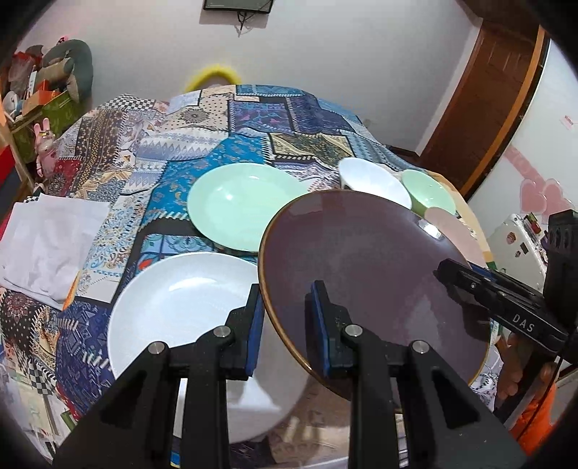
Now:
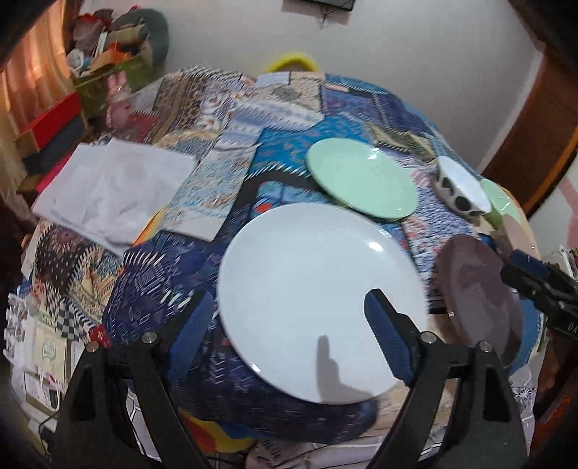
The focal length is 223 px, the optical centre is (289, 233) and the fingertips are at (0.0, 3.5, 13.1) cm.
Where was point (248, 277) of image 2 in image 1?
[129, 339]
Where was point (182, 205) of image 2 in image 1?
[90, 267]
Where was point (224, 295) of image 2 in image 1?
[112, 357]
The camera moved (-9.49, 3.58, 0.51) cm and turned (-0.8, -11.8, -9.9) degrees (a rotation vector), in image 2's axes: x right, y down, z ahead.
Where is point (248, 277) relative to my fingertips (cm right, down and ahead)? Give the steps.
Match in image 1: (129, 339)
Lens distortion: too large to triangulate
Estimated depth ≈ 17.2 cm
Right of the camera = (x - centre x) · depth / focal length = (248 - 289) · 17.2 / 223 = -3.2 cm
Down from the camera = (y - centre y) · depth / focal length = (277 - 233) · 17.2 / 223 = 3.4 cm
Offset = (right, down, depth) - fingertips = (-3.2, 3.4, 17.2) - (0.0, 3.5, 13.1) = (-3.2, -0.1, 4.1) cm
Is that point where the fingertips would close? no
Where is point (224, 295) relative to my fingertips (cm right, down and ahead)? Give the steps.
Match in image 1: (112, 357)
Lens distortion: too large to triangulate
Estimated depth ≈ 15.1 cm
Right of the camera ≈ -4.7 cm
Down from the camera ≈ 4.5 cm
Offset = (right, down, depth) - fingertips = (-4.7, 4.5, 15.1) - (0.0, 3.5, 13.1) = (-4.7, 1.0, 2.0) cm
Is that point where the fingertips would close? no
